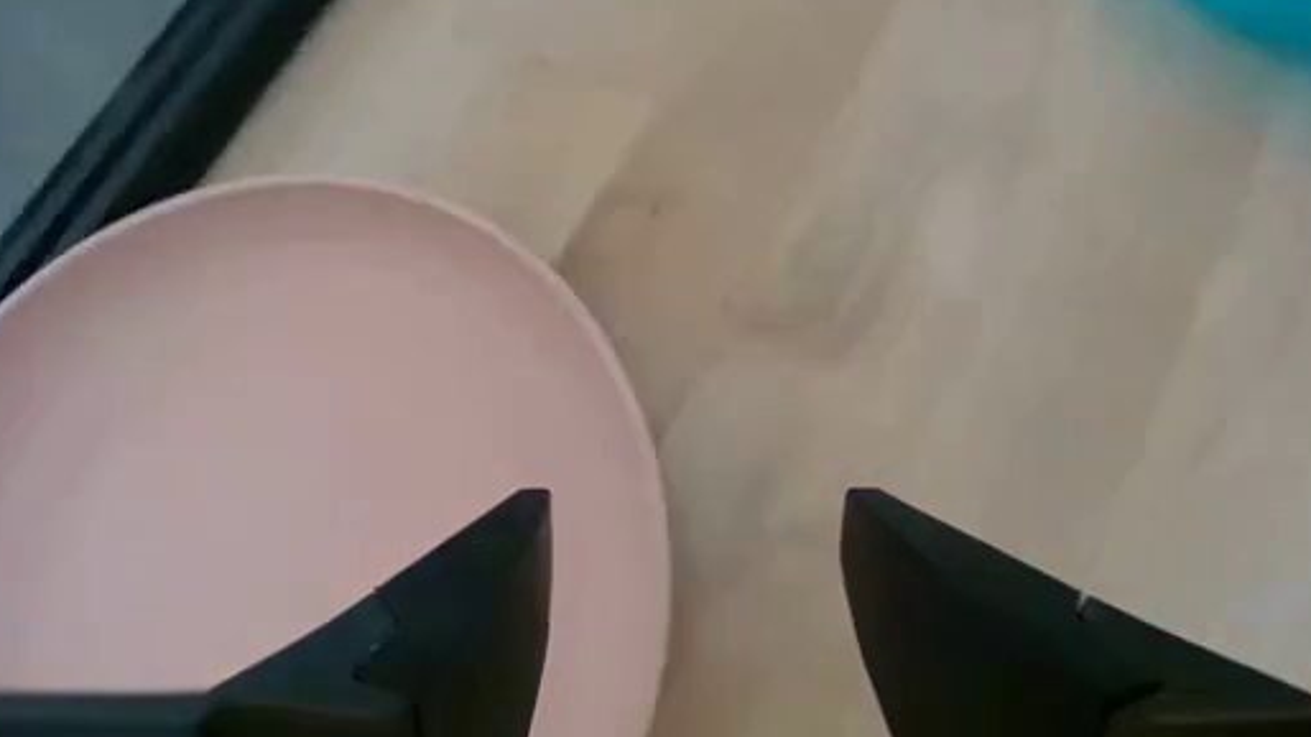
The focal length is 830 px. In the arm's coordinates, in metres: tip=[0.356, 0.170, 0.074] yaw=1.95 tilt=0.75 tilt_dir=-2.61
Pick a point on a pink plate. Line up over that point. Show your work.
Pink plate: at (235, 439)
Going straight down, the gripper lands at: (718, 616)
Gap right in the picture ≈ -0.121 m
Gap up in the picture ≈ 0.046 m
Picture right, in the arm's axes = (cos(yaw), sin(yaw)) = (cos(1.95), sin(1.95)) = (-0.370, 0.929)
Picture up, in the arm's axes = (-sin(yaw), cos(yaw)) = (-0.929, -0.370)
Move = gap right · picture right + gap up · picture up = -0.121 · (-0.370, 0.929) + 0.046 · (-0.929, -0.370) = (0.002, -0.129) m
Goal = tip + move = (0.356, 0.170) + (0.002, -0.129) = (0.358, 0.041) m
Length of the move = √(0.002² + (-0.129)²) = 0.129 m
Lined up before moving (within 0.02 m)? 0.129 ≥ 0.02, so no
